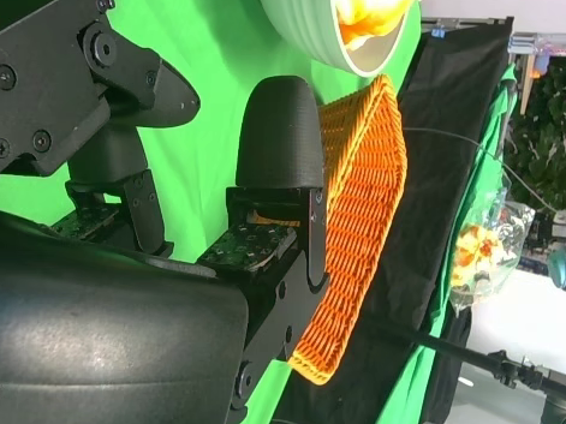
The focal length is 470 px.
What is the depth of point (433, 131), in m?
1.098
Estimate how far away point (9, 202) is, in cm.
24.2
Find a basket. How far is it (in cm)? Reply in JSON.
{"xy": [359, 131], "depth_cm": 42.1}
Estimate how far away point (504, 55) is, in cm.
115.1
